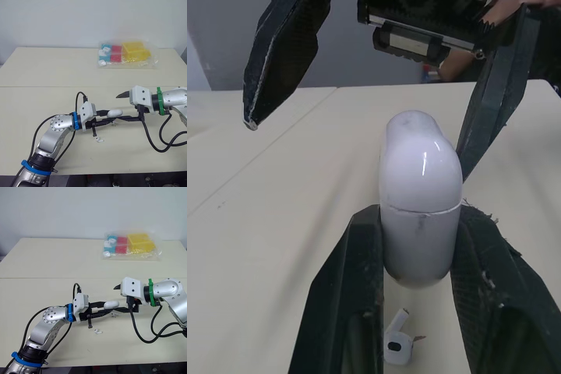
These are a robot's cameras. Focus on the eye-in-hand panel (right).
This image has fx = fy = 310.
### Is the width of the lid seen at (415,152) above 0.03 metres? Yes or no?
no

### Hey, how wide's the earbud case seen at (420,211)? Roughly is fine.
~0.02 metres

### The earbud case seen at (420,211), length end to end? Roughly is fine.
~0.05 metres

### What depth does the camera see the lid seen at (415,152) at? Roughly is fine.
~0.07 metres

